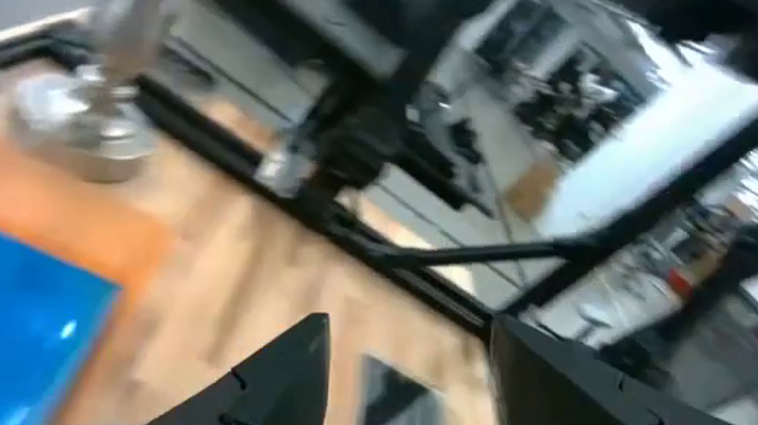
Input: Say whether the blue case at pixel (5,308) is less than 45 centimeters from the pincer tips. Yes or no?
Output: Yes
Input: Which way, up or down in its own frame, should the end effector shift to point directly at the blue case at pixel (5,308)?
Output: Down
